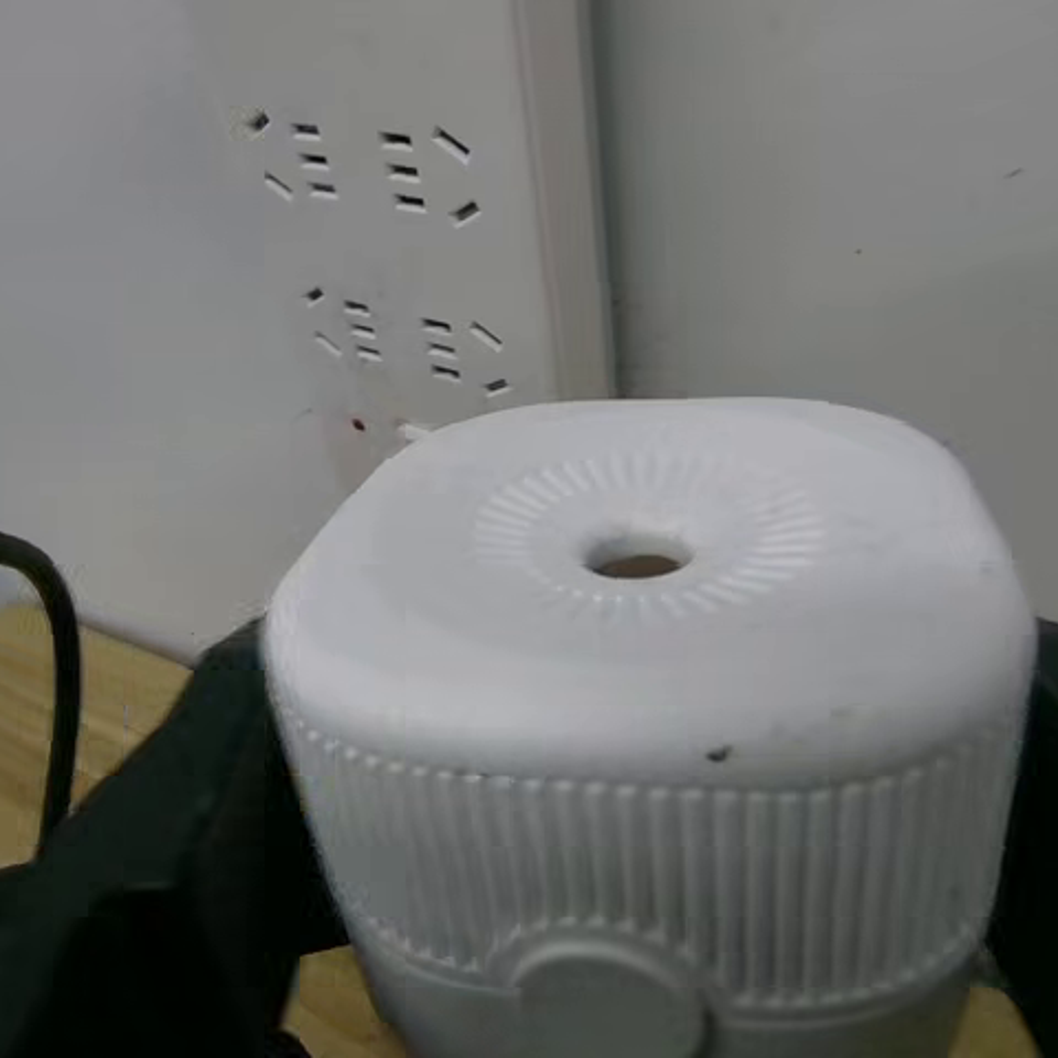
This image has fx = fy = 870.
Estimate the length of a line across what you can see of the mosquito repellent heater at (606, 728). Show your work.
Real size ≈ 5.5 cm
Edge pixels: (281, 728), (1021, 728)
Size in the image = 1021 − 281 = 740 px
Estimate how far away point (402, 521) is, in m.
0.08
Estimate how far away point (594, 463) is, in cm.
8.4
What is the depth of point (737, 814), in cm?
5.5
